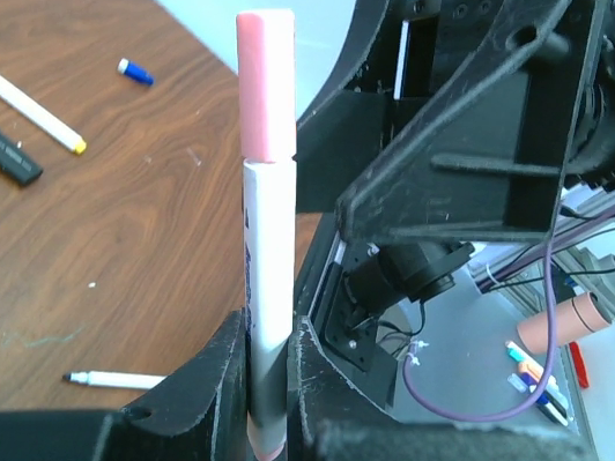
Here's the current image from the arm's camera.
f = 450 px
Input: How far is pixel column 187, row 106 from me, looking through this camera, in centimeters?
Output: 56.0
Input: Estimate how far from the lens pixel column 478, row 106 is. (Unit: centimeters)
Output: 14.0
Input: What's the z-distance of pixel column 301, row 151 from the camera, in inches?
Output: 6.7
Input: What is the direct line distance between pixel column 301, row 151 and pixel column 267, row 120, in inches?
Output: 3.1
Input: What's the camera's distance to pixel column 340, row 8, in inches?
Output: 26.0
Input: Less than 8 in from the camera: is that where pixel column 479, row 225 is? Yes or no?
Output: yes
